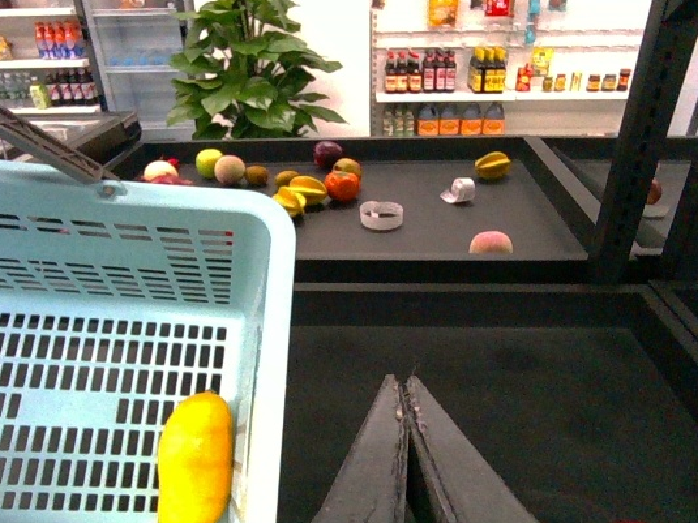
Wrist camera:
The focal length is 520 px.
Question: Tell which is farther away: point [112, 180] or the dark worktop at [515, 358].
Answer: The dark worktop at [515, 358], by depth.

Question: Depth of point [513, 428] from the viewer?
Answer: Looks like 0.653 m.

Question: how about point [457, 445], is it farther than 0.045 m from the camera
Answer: yep

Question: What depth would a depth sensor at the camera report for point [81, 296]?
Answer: The camera is 0.475 m from point [81, 296].

